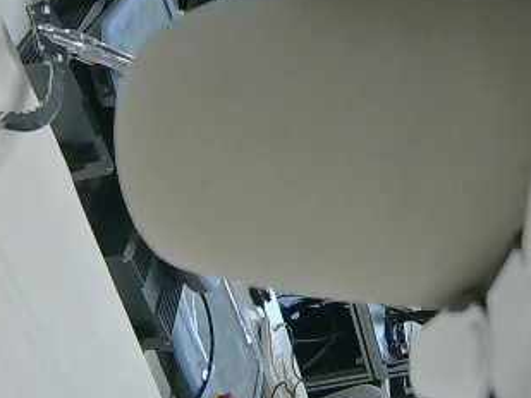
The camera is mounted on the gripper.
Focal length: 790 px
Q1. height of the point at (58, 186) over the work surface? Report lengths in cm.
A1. 0.0 centimetres.

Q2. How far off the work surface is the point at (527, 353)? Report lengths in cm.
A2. 27.8 centimetres.

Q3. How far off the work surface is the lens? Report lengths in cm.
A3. 27.3 centimetres.

